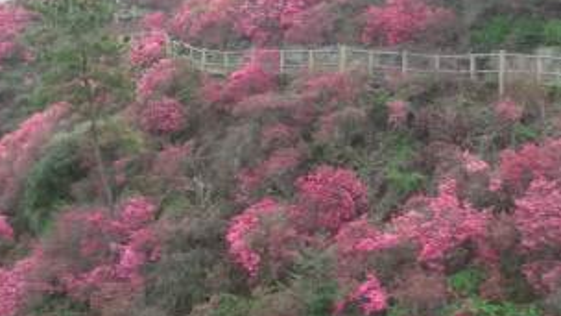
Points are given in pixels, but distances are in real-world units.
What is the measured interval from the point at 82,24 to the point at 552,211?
11336 millimetres

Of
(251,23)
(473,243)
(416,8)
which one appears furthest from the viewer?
(251,23)

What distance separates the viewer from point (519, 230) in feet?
37.8

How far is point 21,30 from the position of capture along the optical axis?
108ft

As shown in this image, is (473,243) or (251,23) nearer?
(473,243)

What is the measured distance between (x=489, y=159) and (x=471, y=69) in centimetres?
308

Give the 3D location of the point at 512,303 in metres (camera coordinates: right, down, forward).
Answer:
(3.91, 2.45, 11.02)

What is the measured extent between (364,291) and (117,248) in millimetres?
6982

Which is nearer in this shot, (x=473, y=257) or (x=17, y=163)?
(x=473, y=257)

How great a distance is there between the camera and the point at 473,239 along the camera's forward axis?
476 inches

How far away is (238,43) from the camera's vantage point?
76.9ft

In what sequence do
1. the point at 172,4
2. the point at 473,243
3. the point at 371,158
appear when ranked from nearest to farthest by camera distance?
the point at 473,243, the point at 371,158, the point at 172,4

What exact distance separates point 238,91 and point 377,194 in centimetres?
622

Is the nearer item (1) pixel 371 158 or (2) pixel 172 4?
(1) pixel 371 158

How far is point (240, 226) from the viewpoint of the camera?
585 inches

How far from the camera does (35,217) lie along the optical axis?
19504 mm

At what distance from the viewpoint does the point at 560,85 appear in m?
14.9

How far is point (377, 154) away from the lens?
51.3 feet

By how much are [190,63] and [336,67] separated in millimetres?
5428

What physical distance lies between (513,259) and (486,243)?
0.56 meters

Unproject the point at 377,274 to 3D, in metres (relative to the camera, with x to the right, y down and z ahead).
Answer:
(1.84, 2.17, 12.50)

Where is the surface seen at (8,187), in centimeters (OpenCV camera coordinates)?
(-823, 87, 2150)

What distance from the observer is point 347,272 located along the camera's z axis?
12.7 metres
